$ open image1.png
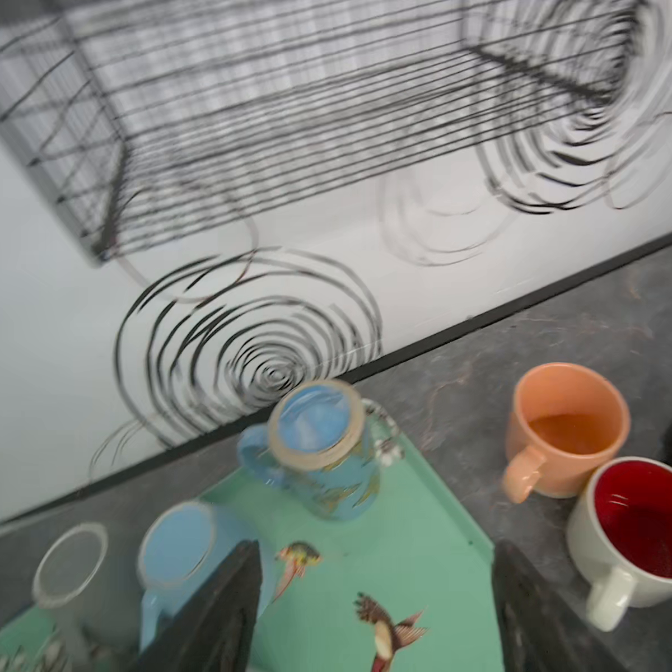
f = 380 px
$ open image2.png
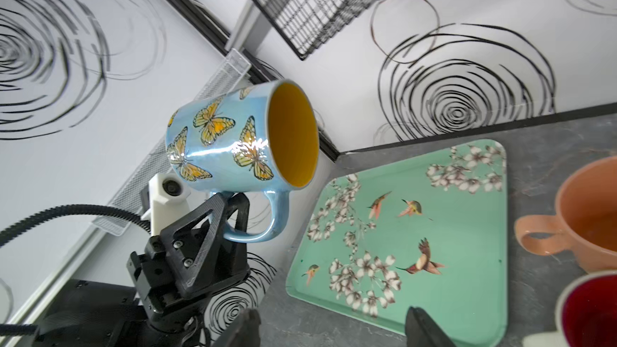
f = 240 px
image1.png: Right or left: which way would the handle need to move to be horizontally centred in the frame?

left

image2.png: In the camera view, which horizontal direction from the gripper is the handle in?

right

